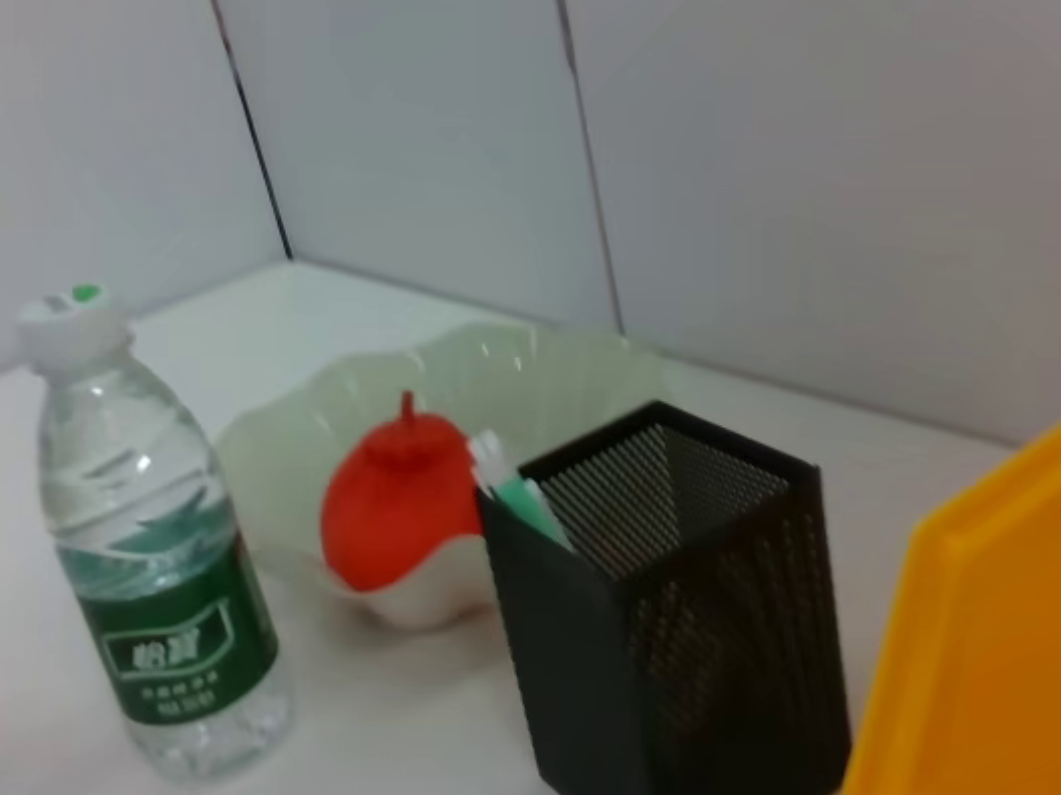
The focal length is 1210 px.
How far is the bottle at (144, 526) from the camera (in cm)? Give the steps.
True span ≈ 17.6 cm
Opposite edges: (57, 295), (234, 765)
Apparent span = √((234 − 57)² + (765 − 295)²) = 502 px
Distance from the camera = focal length × true span ÷ apparent span = 1210 × 17.6 ÷ 502 = 42.4 cm
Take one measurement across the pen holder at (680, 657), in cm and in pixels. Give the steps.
True span ≈ 9.5 cm
Opposite edges: (506, 632), (831, 593)
Apparent span = √((831 − 506)² + (632 − 593)²) = 327 px
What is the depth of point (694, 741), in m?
0.329
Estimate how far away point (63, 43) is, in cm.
87.4
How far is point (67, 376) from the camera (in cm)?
38.7
